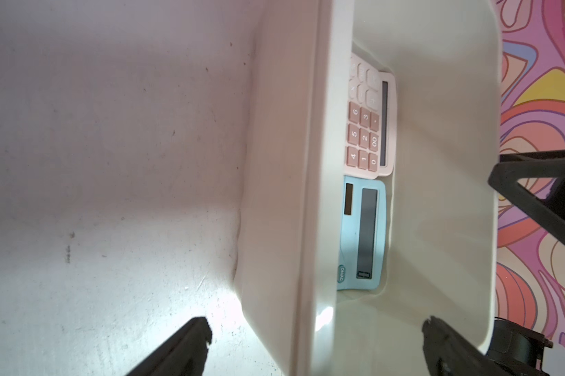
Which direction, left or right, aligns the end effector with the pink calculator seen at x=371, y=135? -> right
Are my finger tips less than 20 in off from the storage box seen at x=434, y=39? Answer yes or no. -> yes
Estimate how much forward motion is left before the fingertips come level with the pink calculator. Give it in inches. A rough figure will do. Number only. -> 8
